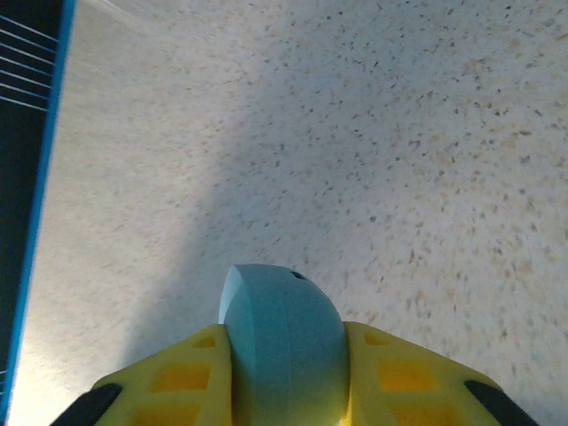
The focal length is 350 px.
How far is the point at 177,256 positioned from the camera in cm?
28.8

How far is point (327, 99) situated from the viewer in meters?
0.21

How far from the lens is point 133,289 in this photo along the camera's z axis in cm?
32.6

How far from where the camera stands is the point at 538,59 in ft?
0.48

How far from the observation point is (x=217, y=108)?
0.27 m

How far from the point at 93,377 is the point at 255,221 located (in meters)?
0.27

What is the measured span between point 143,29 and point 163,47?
2.12 inches

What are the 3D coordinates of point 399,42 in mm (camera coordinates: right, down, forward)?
(61, -93, 184)

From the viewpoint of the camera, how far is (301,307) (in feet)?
0.27

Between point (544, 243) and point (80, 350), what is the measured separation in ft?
1.44

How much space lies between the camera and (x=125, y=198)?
0.35 m

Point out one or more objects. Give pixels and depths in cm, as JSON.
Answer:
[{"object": "pale-blue case", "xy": [280, 311], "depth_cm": 7.9}, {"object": "pale blue case", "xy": [282, 328], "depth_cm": 7.6}]

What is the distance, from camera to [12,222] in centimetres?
54.0

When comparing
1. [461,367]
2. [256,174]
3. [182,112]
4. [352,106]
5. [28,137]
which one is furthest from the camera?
[28,137]

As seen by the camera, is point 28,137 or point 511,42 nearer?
point 511,42

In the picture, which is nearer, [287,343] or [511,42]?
[287,343]

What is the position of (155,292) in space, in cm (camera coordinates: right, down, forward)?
(-11.3, 6.6, 30.3)

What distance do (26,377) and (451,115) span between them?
0.61 metres
